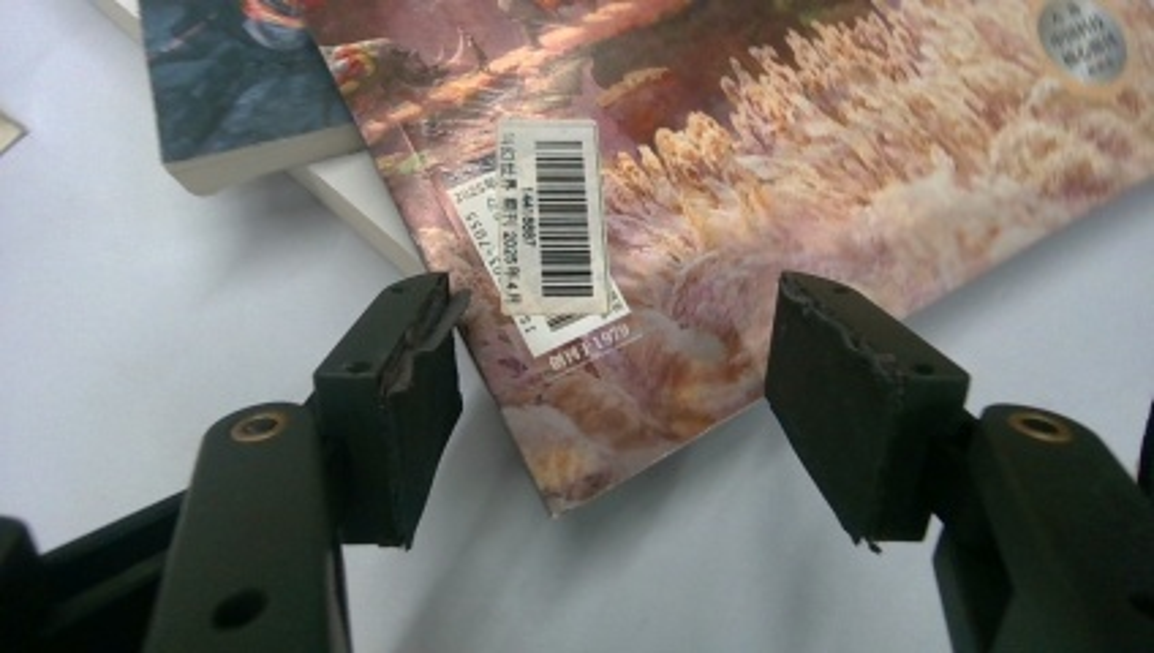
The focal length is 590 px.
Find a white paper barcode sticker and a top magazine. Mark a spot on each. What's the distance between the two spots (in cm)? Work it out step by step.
White paper barcode sticker: at (553, 276), depth ~ 9.6 cm
Top magazine: at (254, 118), depth ~ 11.8 cm
Difference across the image ~ 7.0 cm
Depth difference = 11.8 - 9.6 = 2.2 cm
Total distance = sqrt(difference across the image**2 + depth difference**2) = sqrt(7.0**2 + 2.2**2) = 7.3 cm
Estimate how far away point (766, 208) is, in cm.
10.7
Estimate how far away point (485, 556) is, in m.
0.11
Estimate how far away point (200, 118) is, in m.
0.12
